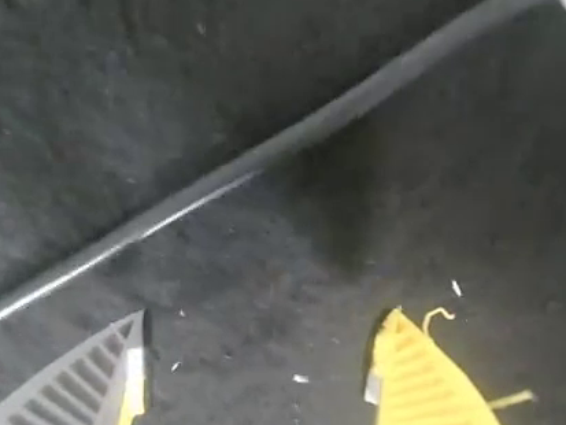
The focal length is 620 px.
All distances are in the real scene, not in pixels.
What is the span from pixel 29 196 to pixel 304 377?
0.07 m

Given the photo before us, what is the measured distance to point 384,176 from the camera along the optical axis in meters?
0.13

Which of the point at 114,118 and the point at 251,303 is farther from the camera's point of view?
the point at 251,303

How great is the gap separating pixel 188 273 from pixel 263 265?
16mm

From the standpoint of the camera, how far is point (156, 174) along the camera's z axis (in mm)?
121

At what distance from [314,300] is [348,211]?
0.02m

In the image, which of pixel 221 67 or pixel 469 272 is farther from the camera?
pixel 469 272

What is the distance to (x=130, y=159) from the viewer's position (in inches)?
4.69

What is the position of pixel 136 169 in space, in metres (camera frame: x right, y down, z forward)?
(-0.029, -0.009, 0.120)

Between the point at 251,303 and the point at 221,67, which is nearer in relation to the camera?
the point at 221,67

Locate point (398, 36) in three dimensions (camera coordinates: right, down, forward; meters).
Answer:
(0.021, -0.032, 0.119)

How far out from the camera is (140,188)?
0.12 m

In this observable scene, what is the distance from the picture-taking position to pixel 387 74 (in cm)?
12.1

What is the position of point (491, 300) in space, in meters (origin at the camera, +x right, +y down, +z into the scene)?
(0.046, 0.020, 0.146)

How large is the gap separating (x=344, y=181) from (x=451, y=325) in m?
0.04

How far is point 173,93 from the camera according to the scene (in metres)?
0.12

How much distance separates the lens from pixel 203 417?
5.78 inches

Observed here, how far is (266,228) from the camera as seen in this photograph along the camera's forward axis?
0.13 m

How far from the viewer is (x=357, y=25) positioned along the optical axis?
117 millimetres

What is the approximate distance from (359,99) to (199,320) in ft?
0.19
